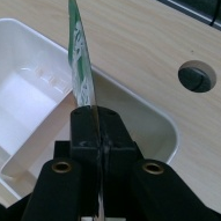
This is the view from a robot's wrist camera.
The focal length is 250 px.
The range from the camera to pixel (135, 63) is 36.3 centimeters.
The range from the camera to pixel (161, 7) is 40.2 centimeters.
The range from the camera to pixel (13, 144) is 30.6 centimeters.
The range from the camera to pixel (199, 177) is 31.2 centimeters.
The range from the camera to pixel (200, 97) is 35.0 centimeters.
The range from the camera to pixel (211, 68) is 36.9 centimeters.
